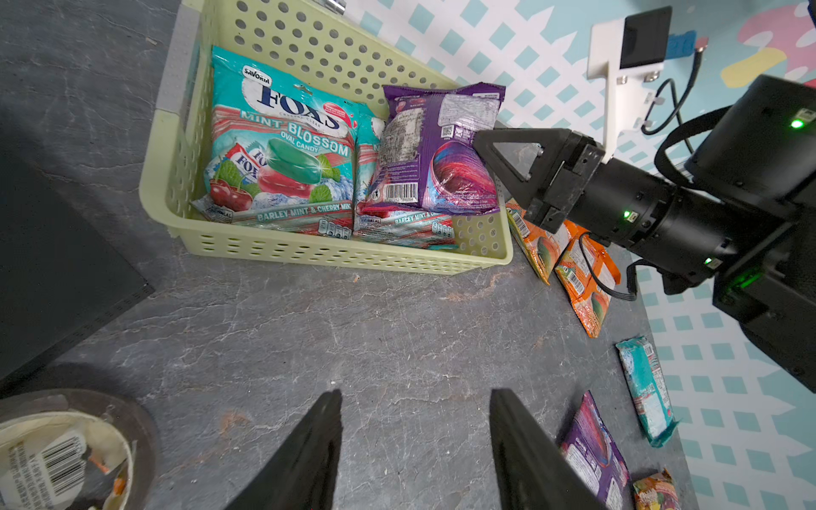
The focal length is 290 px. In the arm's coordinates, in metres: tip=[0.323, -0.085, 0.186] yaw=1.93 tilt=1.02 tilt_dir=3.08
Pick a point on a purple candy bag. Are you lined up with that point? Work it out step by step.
Purple candy bag: at (434, 145)
Going straight down, the gripper lands at: (294, 395)
Gap right in the picture ≈ 0.074 m
Gap up in the picture ≈ 0.199 m
Picture right, in the arm's axes = (cos(yaw), sin(yaw)) = (cos(1.93), sin(1.93)) = (-0.352, 0.936)
Picture up, in the arm's axes = (-sin(yaw), cos(yaw)) = (-0.936, -0.352)
Move = gap right × picture right + gap up × picture up = 0.074 × (-0.352, 0.936) + 0.199 × (-0.936, -0.352) = (-0.212, -0.001) m
Target = tip + move = (0.323, -0.085) + (-0.212, -0.001) = (0.111, -0.086) m
Distance to move = √((-0.212)² + (-0.001)²) = 0.212 m
Lined up (within 0.02 m)? 0.212 ≥ 0.02, so no
